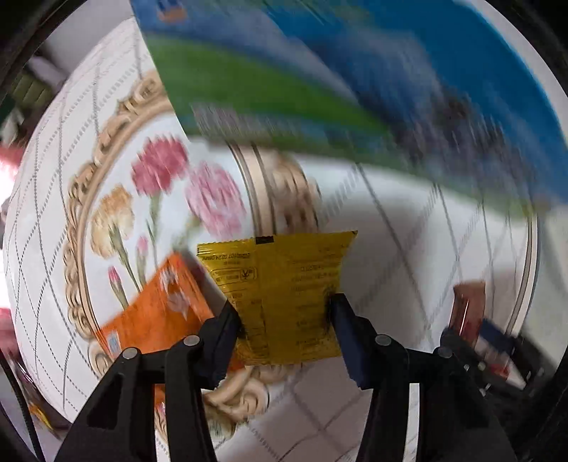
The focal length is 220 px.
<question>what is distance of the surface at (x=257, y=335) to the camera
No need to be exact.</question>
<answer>4 inches</answer>
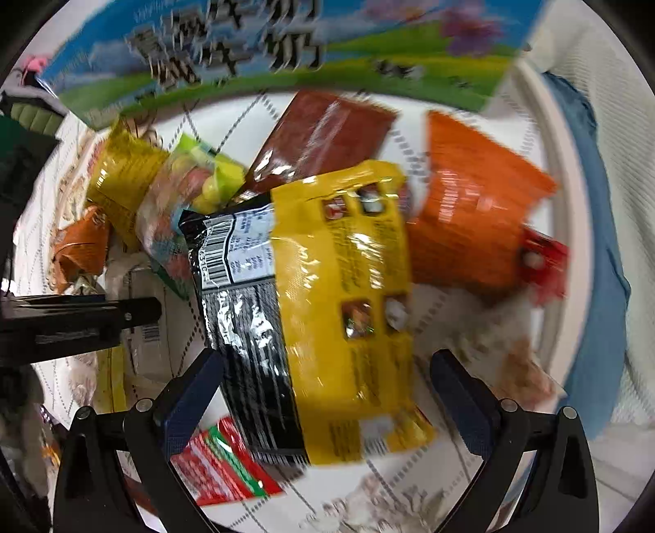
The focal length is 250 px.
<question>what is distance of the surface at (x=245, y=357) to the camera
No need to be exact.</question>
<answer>4 inches</answer>
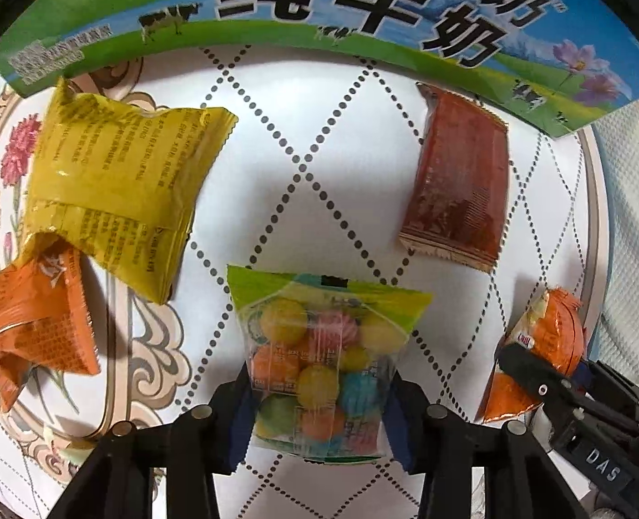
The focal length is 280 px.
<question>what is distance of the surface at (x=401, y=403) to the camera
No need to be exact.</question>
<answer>3 inches</answer>
